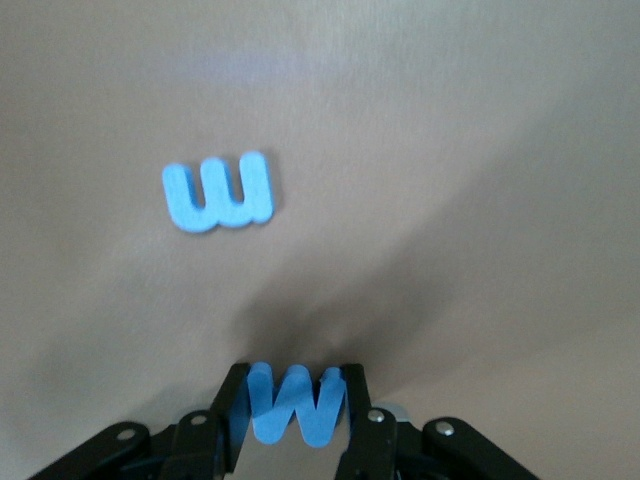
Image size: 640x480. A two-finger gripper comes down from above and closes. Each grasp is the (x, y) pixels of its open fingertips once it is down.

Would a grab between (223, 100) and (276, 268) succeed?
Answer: Yes

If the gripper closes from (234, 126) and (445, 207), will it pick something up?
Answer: No

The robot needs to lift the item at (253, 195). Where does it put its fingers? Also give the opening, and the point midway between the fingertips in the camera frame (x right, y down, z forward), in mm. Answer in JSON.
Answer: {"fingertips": [[118, 207], [329, 185]], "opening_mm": 77, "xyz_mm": [-36, -16, 141]}

